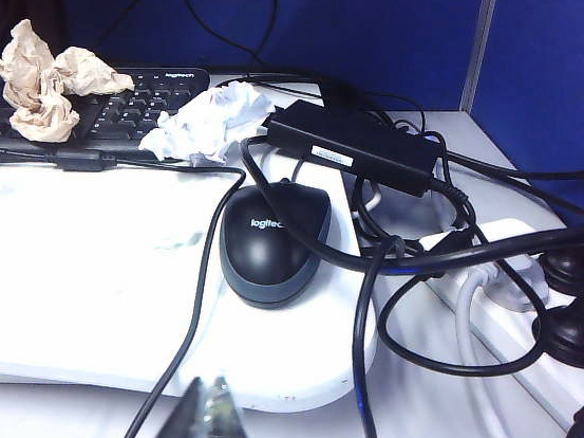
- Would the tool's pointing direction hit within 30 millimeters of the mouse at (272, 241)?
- no
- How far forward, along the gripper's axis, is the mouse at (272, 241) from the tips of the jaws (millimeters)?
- 133 millimeters
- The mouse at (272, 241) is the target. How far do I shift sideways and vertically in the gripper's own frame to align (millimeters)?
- 17 millimeters to the right, then 65 millimeters down
